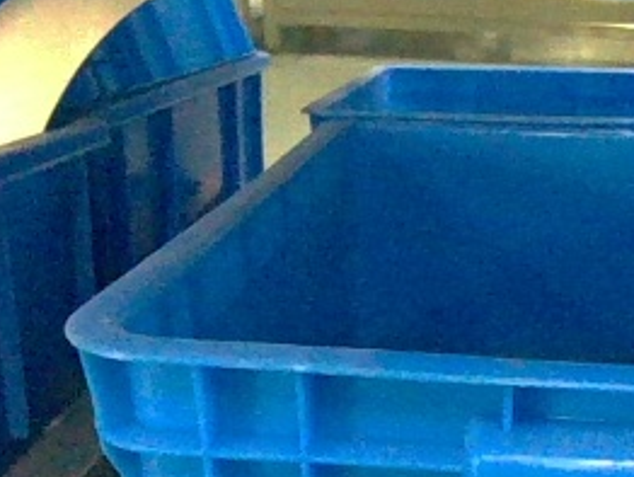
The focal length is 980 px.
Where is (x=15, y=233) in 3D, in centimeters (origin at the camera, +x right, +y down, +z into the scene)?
(-15.5, 0.0, 55.0)

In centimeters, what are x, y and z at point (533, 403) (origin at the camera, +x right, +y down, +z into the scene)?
(5.2, 4.0, 23.1)

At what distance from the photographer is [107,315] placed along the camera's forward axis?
0.274 metres

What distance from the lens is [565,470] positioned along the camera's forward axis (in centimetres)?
22.5

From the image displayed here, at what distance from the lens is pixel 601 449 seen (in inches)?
8.89

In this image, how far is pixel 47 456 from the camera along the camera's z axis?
50.8cm

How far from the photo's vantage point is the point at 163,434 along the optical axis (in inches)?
10.14

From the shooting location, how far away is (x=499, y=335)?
0.658 m

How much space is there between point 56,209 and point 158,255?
0.283 metres

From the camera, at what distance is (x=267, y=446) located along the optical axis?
250mm

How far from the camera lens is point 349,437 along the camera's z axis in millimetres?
247

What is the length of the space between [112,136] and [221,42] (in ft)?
0.970

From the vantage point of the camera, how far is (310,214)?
0.529 meters

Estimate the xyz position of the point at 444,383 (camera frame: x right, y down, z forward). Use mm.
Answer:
(31, 35, 235)
